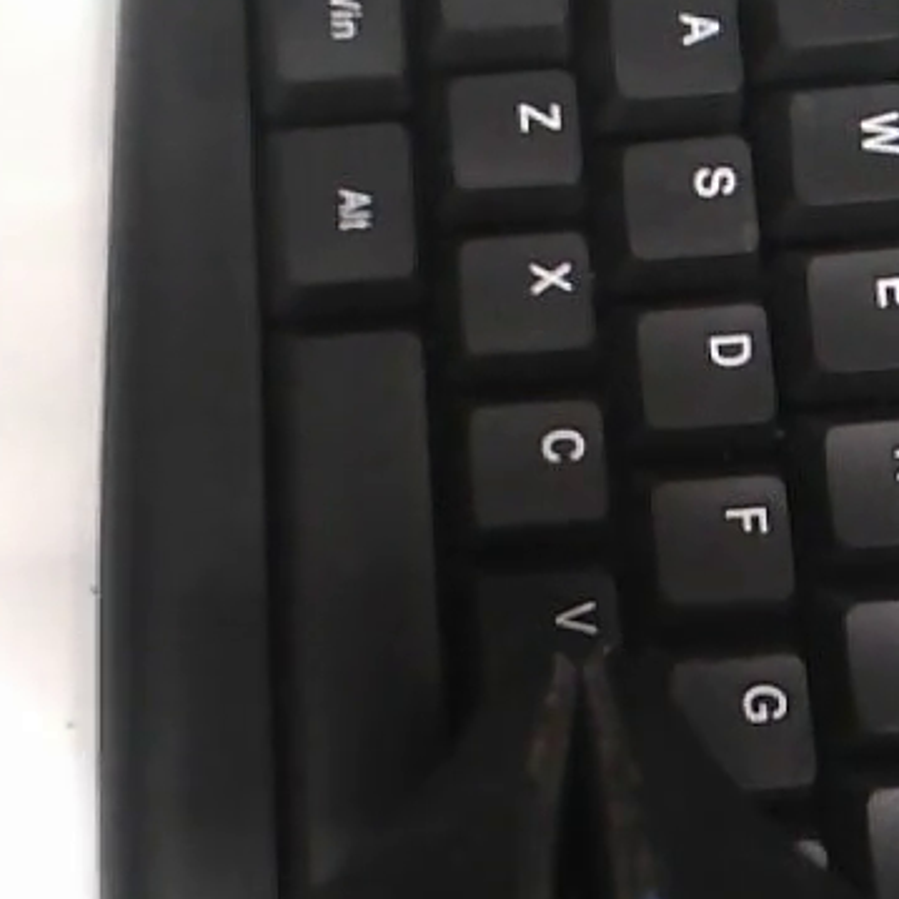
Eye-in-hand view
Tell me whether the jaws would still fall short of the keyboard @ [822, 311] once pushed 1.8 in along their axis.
Nope

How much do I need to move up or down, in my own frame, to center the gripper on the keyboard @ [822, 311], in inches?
1.6 in up

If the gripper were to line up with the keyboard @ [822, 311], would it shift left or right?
Right

